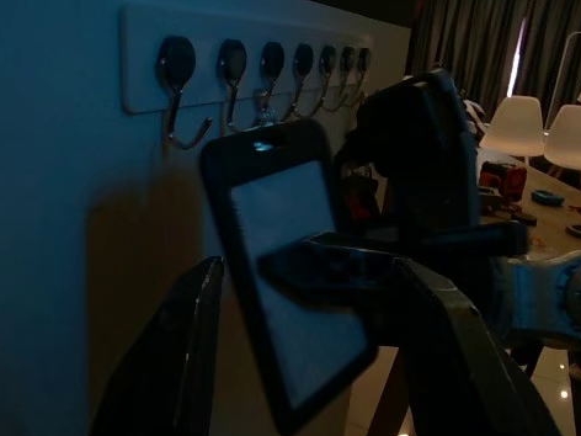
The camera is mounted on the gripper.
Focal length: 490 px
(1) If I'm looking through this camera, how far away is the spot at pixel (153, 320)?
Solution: 0.086 m
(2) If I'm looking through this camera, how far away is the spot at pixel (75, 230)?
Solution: 0.177 m
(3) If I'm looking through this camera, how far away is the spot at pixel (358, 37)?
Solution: 0.391 m
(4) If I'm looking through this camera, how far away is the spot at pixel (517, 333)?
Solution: 0.288 m
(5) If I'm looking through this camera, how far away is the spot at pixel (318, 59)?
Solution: 0.326 m
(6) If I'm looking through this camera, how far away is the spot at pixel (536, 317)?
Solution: 0.289 m
